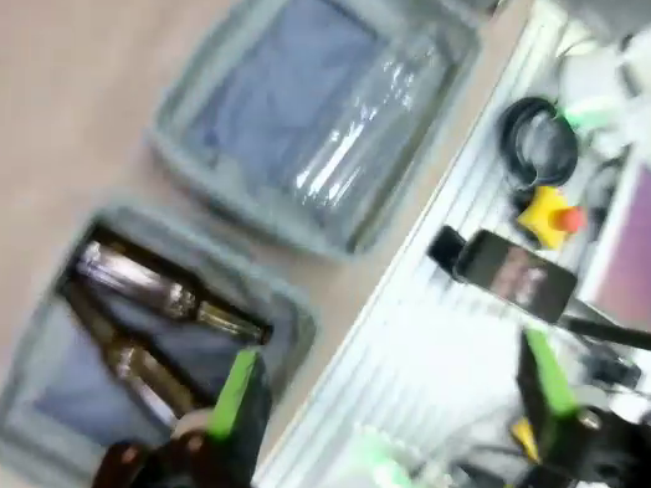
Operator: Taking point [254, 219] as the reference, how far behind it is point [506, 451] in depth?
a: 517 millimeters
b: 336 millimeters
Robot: b
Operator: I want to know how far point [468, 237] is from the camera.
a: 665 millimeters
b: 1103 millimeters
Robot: a
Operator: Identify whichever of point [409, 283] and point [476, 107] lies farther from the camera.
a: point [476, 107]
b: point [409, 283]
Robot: b
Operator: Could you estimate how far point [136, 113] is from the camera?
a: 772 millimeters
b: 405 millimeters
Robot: b
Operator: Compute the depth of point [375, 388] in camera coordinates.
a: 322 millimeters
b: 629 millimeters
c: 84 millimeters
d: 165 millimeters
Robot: b
